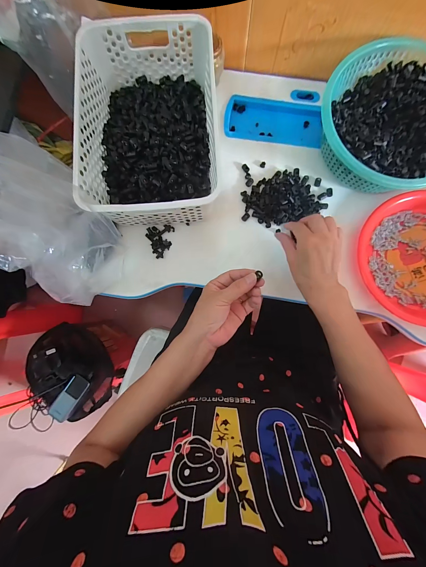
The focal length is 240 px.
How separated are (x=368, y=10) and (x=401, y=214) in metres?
0.329

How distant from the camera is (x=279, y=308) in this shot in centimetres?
43.7

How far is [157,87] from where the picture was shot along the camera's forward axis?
0.452 meters

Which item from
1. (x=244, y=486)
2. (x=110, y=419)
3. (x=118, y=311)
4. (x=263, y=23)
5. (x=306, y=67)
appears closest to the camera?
(x=244, y=486)

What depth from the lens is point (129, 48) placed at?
418 millimetres

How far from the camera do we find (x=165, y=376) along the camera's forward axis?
12.77 inches

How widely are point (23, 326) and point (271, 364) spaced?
846 mm

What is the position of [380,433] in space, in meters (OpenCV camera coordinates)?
(0.213, 0.192, 0.308)

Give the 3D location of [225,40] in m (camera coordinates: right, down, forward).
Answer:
(0.024, -0.457, 0.453)

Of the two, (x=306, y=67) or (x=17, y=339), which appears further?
(x=17, y=339)

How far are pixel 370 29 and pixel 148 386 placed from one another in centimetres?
67.8

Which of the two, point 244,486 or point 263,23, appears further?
point 263,23

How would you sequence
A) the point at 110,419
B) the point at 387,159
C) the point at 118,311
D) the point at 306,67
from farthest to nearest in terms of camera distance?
1. the point at 118,311
2. the point at 306,67
3. the point at 387,159
4. the point at 110,419

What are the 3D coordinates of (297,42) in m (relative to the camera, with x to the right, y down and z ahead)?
(0.154, -0.439, 0.438)

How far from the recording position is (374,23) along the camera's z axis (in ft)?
1.310

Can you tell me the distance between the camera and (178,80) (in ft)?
1.505

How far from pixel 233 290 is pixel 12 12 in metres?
0.593

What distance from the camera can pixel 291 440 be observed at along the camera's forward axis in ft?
0.764

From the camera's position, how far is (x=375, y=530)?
170 mm

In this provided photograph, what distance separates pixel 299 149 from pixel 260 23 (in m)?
0.217

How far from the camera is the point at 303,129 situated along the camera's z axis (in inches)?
19.09

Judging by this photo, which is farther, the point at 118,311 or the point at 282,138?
the point at 118,311

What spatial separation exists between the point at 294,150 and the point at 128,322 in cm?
93.1
